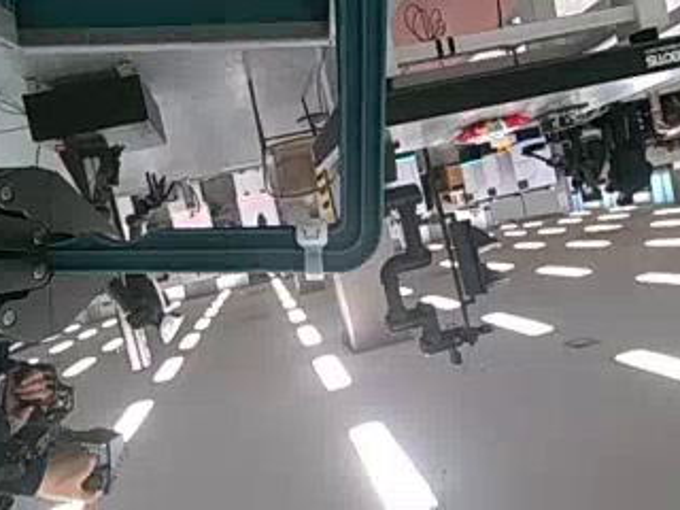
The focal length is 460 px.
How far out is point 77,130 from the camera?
2.212m

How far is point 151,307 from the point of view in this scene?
2.302m

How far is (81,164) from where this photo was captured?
2.355m

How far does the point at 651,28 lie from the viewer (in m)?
1.556

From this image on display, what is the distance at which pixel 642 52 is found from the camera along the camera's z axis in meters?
1.476

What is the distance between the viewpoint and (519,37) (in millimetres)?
1482

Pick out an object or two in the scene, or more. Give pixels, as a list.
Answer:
- teal bar [213,249]

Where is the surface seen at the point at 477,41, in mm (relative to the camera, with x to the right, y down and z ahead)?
(413, -652, 1441)

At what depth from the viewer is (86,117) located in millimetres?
2217

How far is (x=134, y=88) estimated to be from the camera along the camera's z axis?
2236 millimetres
